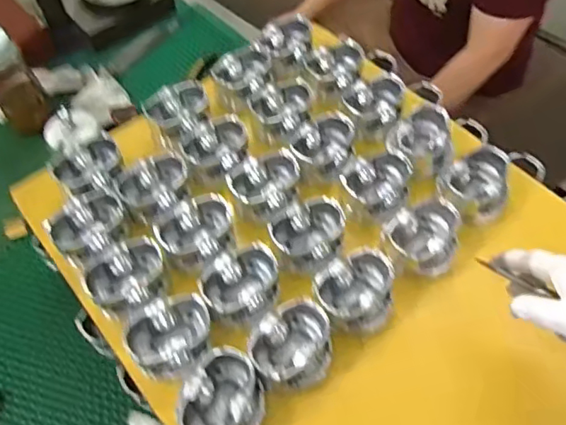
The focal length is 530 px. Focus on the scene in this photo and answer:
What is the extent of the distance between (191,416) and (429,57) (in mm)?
828

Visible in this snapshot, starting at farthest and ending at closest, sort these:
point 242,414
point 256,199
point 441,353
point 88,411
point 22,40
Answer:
point 22,40, point 88,411, point 256,199, point 441,353, point 242,414

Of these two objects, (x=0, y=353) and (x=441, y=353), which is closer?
(x=441, y=353)

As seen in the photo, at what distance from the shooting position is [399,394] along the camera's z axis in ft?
1.686

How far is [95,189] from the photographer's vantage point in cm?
60.5

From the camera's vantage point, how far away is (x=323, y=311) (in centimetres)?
50.6

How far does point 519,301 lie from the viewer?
45.8 centimetres

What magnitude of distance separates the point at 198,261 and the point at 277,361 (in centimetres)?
13.9

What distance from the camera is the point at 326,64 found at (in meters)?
0.719

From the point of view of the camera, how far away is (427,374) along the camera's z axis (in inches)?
20.65

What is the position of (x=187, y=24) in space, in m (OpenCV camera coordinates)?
(-0.188, -0.371, 1.056)

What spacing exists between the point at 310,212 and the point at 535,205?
0.852 ft

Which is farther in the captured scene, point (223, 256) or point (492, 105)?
point (492, 105)

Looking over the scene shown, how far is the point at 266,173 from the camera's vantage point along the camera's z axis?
0.624 metres

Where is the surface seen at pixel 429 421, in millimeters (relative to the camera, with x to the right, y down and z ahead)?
(137, 195, 498)

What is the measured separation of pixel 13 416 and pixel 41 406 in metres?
0.033

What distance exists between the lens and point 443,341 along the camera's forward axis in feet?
1.790

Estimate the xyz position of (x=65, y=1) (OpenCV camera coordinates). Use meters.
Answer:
(-0.401, -0.389, 0.988)

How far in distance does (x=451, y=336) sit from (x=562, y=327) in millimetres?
141

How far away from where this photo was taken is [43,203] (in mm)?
648

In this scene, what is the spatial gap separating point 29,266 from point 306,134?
46.2 cm

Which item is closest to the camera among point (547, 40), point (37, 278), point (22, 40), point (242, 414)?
point (242, 414)

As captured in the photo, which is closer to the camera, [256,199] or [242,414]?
[242,414]
